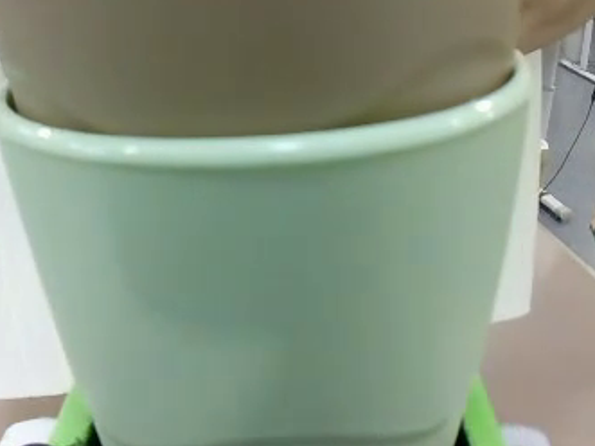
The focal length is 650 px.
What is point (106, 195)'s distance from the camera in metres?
0.066

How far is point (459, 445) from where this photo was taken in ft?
0.368

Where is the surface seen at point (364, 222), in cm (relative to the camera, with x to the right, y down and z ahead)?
(0.7, 0.0, 6.8)

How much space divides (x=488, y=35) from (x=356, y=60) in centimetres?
1.8

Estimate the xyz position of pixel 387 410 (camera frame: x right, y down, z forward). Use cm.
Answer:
(1.3, 2.6, 8.6)

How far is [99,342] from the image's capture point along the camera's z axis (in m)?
0.082

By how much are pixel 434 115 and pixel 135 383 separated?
52mm

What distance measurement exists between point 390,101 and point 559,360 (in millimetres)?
409

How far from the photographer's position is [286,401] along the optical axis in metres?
0.081

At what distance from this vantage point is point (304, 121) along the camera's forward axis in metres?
0.064

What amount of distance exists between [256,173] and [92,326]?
0.034 m

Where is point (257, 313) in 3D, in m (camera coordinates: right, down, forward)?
(-0.004, 0.010, 0.073)

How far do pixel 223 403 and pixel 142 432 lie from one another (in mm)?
17

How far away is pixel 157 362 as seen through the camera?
79mm

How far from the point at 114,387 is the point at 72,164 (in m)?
0.036

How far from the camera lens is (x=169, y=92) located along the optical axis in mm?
63

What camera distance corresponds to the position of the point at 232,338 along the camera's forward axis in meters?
0.075

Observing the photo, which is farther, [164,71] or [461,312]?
[461,312]

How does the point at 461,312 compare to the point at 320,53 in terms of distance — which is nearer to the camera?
the point at 320,53

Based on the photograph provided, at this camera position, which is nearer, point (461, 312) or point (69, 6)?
point (69, 6)

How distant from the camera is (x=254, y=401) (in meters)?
0.080
